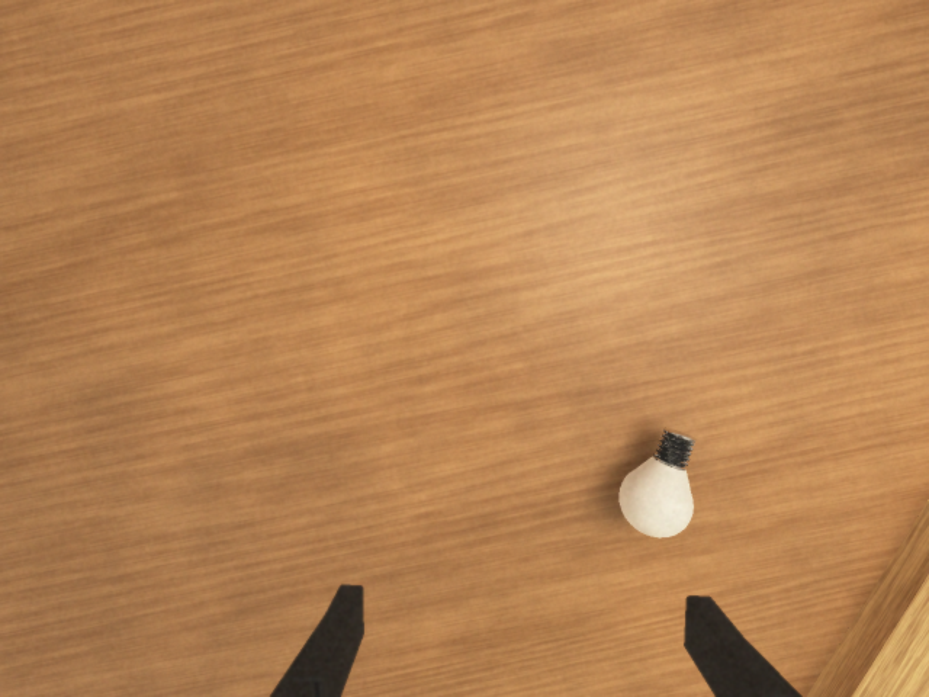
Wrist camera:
(1) Before approaching the spot at (307,87), how far must I move horizontally and vertically to be lined up in m? Answer in JSON. Count right and down as positive.
Solution: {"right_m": -0.085, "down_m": -0.166}
(2) The bulb, relative to the gripper: left side or right side? Answer in JSON.
Solution: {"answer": "right"}
(3) Forward gap along the approach axis between gripper tips and the bulb in m? Answer in JSON.
Solution: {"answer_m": 0.082}
(4) The spot at (415,407) sideways from the fingers: how far in m? Answer in JSON. Count right as positive.
Solution: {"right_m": -0.039}
(5) Hey, is the spot at (925,436) within 0.1 meters of your fingertips right now? Answer in JSON.
Solution: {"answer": false}
(6) What is the depth value of the spot at (307,87) in m? Answer in JSON.
Solution: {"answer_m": 0.187}
